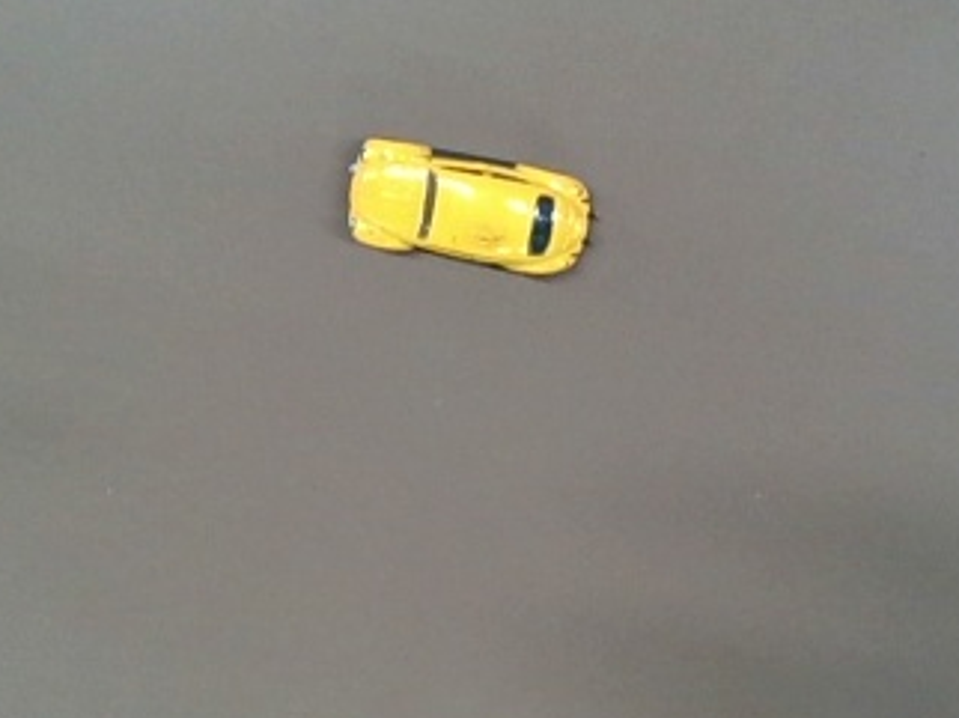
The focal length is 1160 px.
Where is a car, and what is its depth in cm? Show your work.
Pixel: (415, 198)
Edge pixels: (349, 187), (587, 227)
Size in the image = √((587 − 349)² + (227 − 187)²) = 241 px
Actual size ≈ 10.7 cm
Depth = focal length × actual size / size in the image = 1160 × 10.7 / 241 = 51.5 cm
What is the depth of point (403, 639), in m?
0.580
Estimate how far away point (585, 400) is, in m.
0.550
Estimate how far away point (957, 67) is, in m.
0.507
